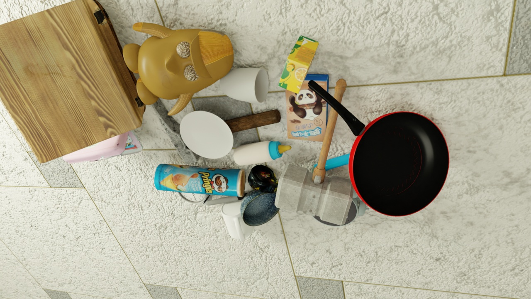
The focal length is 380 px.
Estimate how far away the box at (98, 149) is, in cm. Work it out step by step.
Edge pixels: (63, 159), (138, 140)
Actual size parallel to the image plane: about 20.0 cm
Size in the image = sqrt((138 - 63)^2 + (159 - 140)^2) = 77 px
Depth = focal length * actual size / size in the image = 380 * 20.0 / 77 = 98.7 cm
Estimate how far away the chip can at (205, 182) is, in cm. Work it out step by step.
Edge pixels: (154, 176), (245, 183)
Actual size parallel to the image plane: about 23.8 cm
Size in the image = sqrt((245 - 154)^2 + (183 - 176)^2) = 91 px
Depth = focal length * actual size / size in the image = 380 * 23.8 / 91 = 99.4 cm
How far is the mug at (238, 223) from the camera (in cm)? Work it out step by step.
Edge pixels: (226, 203), (243, 241)
Actual size parallel to the image plane: about 11.5 cm
Size in the image = sqrt((243 - 226)^2 + (241 - 203)^2) = 42 px
Depth = focal length * actual size / size in the image = 380 * 11.5 / 42 = 104.0 cm
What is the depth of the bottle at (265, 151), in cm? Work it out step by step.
Edge pixels: (233, 157), (291, 147)
Actual size parallel to the image plane: about 14.1 cm
Size in the image = sqrt((291 - 233)^2 + (157 - 147)^2) = 59 px
Depth = focal length * actual size / size in the image = 380 * 14.1 / 59 = 90.8 cm
